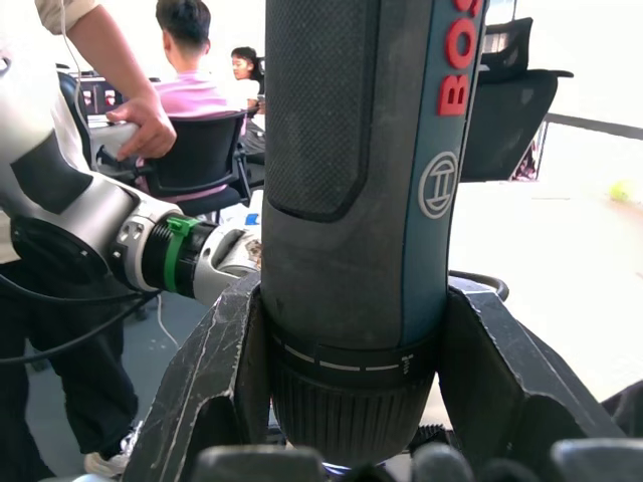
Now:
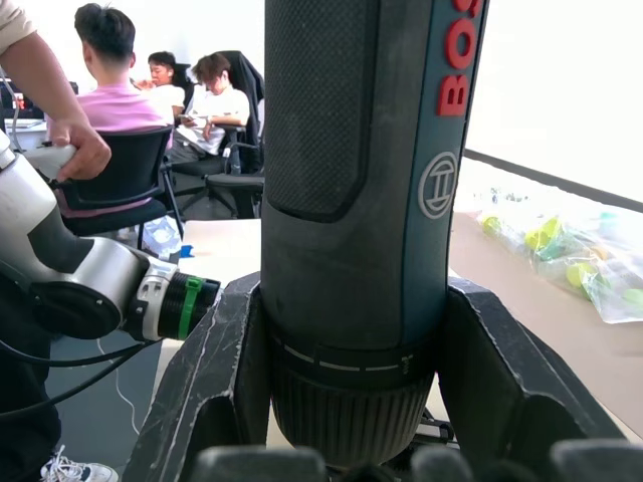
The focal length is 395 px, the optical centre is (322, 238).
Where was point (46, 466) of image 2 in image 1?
[126, 439]
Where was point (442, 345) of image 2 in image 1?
on the gripper
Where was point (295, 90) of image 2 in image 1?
on the gripper
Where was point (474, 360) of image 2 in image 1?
on the gripper
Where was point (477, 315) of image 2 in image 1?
on the gripper
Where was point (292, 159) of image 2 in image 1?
on the gripper
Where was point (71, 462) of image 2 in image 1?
hidden
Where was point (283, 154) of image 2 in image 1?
on the gripper
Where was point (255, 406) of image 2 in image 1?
on the gripper
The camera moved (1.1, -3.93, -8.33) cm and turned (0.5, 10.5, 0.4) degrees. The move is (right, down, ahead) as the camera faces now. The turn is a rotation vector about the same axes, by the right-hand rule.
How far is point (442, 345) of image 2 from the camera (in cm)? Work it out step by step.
Same point in image 1: it moves with the camera, so can't triangulate
Depth ≈ 8.0 cm
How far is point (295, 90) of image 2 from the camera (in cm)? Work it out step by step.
Same point in image 1: it moves with the camera, so can't triangulate
Depth ≈ 6.1 cm
